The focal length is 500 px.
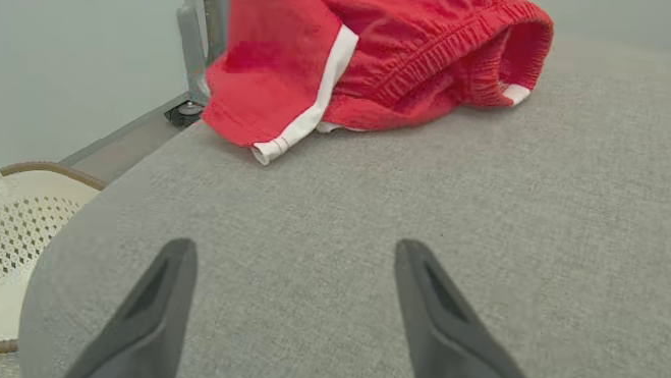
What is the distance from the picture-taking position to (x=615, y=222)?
0.257 metres

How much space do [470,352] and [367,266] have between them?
157 millimetres

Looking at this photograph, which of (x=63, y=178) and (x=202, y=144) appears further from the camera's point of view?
(x=63, y=178)

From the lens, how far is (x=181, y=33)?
0.936 metres

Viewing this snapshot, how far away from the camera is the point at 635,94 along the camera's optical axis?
36.7 cm

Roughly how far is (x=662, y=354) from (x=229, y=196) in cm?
20.9

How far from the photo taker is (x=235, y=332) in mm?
212

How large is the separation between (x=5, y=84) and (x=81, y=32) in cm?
14.7

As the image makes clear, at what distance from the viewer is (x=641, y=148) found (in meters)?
0.308

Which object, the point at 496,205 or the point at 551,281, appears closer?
the point at 551,281

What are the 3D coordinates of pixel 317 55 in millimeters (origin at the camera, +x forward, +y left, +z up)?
(304, 12, 79)

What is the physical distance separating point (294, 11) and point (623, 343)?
9.55 inches

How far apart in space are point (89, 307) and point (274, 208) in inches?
4.18

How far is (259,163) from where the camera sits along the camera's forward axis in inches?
11.63

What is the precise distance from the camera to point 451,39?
297 mm

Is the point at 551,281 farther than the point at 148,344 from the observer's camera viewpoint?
Yes

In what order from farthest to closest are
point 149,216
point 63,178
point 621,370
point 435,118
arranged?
point 63,178, point 435,118, point 149,216, point 621,370

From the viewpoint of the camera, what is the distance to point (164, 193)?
28.1 centimetres

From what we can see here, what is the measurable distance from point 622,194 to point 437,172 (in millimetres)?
93

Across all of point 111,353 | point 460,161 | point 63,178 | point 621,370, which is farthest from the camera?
point 63,178

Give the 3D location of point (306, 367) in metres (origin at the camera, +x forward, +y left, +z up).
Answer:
(0.200, 0.012, -0.074)

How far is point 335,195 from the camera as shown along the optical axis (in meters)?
0.273

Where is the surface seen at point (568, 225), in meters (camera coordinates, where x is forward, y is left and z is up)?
(0.254, -0.113, -0.018)
